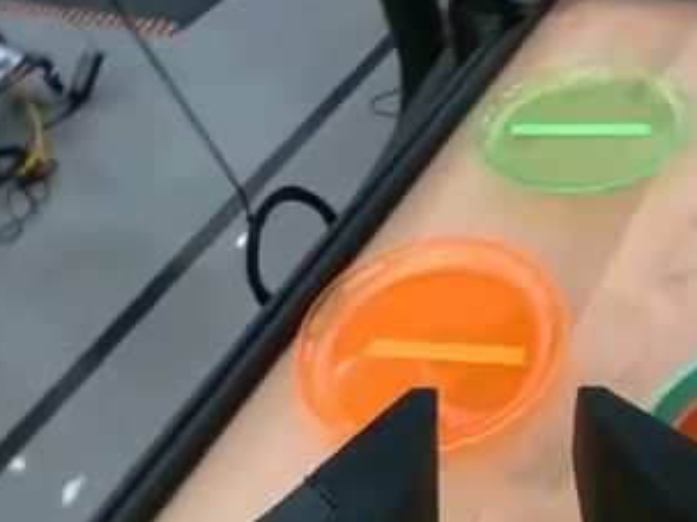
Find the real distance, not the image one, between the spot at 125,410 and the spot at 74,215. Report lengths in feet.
2.8 ft
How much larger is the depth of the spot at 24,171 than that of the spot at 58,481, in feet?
2.9 ft
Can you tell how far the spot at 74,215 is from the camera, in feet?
7.6 ft
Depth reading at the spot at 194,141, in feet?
8.1 ft
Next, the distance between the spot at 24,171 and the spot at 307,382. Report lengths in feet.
7.6 ft
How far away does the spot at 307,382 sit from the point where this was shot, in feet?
1.4 ft
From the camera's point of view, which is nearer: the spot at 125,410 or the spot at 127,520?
the spot at 127,520
